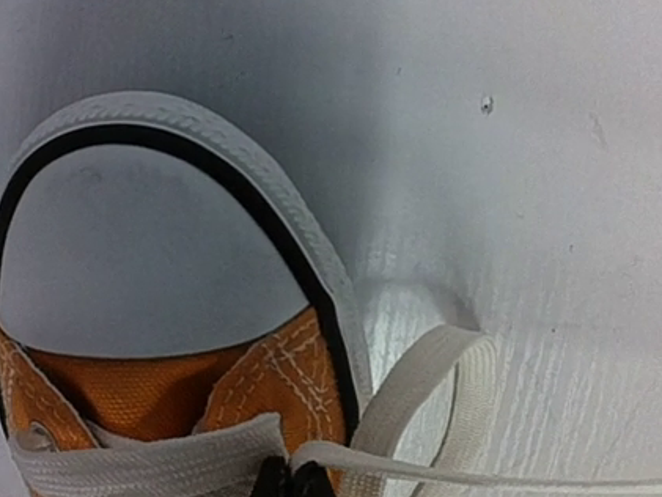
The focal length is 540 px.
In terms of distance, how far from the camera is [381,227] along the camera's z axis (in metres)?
0.14

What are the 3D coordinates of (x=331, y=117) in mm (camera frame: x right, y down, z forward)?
(0, -33, 132)

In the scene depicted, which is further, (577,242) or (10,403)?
(577,242)

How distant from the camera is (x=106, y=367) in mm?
91

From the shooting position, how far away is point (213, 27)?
0.409 ft

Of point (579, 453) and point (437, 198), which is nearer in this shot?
point (437, 198)

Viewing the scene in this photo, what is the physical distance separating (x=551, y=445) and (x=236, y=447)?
0.12 m

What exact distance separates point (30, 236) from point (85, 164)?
0.056 feet

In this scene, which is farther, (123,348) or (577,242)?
(577,242)

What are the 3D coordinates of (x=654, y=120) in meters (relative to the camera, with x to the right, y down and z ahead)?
(0.103, -0.038, 0.145)

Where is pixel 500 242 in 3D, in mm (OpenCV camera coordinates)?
(47, -1, 144)

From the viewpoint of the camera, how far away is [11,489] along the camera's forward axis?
0.14m

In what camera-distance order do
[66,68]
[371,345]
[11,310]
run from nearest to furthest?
[11,310], [66,68], [371,345]

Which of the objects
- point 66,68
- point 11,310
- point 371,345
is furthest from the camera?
point 371,345

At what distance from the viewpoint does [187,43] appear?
12.4cm

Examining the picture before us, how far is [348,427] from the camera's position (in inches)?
4.56

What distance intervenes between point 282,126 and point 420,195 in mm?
40

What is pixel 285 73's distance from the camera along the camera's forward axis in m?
0.13

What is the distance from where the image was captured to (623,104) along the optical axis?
0.14m

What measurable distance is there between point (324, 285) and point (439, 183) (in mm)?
49

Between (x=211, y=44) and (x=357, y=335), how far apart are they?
0.262ft

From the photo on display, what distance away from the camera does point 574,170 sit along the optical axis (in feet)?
0.47

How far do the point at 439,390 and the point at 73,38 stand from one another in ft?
0.46
